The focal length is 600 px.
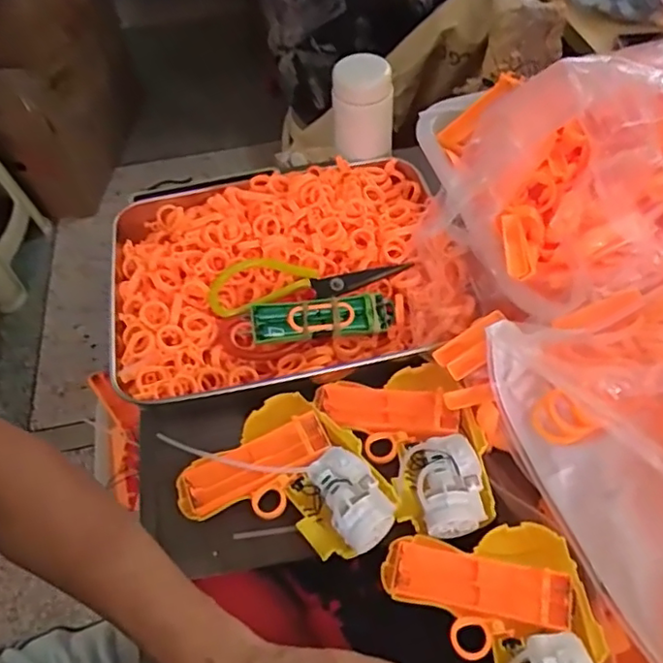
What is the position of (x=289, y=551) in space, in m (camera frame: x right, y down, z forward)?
(-0.030, 0.159, 0.431)

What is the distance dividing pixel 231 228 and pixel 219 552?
274mm

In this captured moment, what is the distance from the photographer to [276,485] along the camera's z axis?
0.431 meters

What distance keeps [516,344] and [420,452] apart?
0.341 feet

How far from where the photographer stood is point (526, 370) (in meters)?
0.432

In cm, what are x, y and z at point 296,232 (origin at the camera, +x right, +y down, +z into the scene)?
(-3.2, -9.0, 53.8)

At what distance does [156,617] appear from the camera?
1.161 feet

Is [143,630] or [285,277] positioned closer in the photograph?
[143,630]

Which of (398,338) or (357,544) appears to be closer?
(357,544)

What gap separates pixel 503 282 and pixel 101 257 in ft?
4.397

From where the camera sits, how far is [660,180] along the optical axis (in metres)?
0.415

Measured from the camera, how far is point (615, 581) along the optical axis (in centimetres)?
36.3

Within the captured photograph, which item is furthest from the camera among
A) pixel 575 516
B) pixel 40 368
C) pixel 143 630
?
pixel 40 368

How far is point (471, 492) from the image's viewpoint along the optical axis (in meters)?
0.413

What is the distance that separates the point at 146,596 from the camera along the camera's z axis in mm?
354

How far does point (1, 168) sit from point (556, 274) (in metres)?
1.498

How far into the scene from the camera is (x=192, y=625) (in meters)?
0.360

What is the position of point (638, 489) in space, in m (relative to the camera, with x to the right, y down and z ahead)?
(0.190, 0.098, 0.370)

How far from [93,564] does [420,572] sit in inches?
8.13

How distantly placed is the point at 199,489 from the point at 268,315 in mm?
143

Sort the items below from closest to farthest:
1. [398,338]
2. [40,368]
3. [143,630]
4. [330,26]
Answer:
[143,630] < [398,338] < [330,26] < [40,368]

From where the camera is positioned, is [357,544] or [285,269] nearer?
[357,544]

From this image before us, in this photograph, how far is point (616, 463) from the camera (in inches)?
15.04
